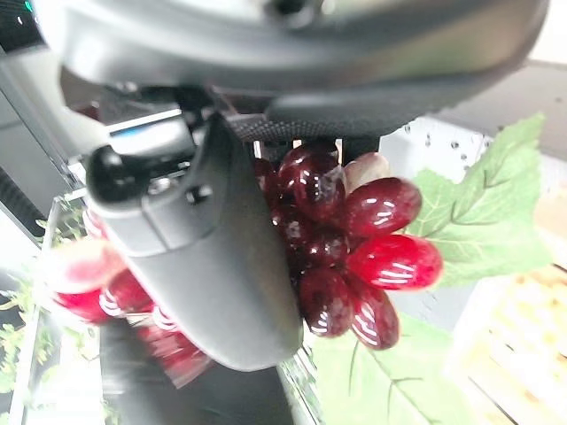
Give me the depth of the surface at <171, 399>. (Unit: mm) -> Its depth is about 157 mm.
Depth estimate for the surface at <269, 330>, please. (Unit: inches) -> Approximately 2.9 in.
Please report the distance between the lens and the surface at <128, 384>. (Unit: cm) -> 15.1 cm or so.
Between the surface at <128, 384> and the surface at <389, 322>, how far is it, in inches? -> 5.8 in
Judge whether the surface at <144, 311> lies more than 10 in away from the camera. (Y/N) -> N.
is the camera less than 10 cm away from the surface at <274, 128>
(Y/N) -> Y.
